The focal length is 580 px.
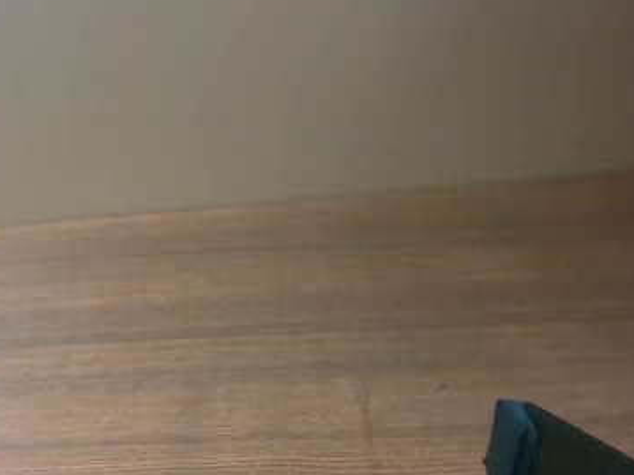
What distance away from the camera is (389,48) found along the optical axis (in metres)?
0.575

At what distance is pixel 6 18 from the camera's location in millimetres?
506

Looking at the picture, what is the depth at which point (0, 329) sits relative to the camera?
42.7 cm

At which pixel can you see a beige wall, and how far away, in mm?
(232, 43), 550 mm

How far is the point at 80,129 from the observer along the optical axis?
1.858 ft

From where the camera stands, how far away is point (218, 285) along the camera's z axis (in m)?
0.479

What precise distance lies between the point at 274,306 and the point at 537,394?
188mm

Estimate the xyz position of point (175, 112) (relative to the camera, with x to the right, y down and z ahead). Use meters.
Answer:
(-0.146, -0.129, 0.572)

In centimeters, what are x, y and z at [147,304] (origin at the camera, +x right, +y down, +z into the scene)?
(-13.9, 5.5, 45.7)

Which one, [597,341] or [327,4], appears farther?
[327,4]

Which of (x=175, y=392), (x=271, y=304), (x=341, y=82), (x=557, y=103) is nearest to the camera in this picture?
(x=175, y=392)

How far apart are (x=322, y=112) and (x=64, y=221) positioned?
0.305 metres

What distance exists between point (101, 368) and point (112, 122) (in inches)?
11.22

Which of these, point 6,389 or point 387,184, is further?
point 387,184

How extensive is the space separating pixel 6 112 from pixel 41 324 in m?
0.250

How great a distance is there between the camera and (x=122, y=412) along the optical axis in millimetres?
351

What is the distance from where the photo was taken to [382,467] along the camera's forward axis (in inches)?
12.51

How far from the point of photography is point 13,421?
342 millimetres
